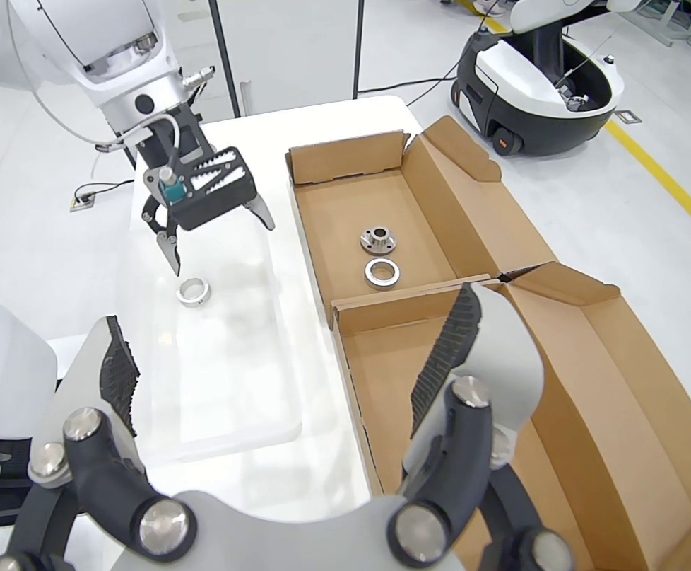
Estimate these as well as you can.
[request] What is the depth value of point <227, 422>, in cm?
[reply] 39.2 cm
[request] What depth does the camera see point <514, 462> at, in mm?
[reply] 390 mm
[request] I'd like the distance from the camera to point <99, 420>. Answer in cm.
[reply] 7.0 cm
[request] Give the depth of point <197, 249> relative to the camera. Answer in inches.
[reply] 20.9 in
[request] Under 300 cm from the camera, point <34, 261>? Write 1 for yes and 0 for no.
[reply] 1
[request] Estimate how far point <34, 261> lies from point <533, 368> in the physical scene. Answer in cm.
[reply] 184.3 cm
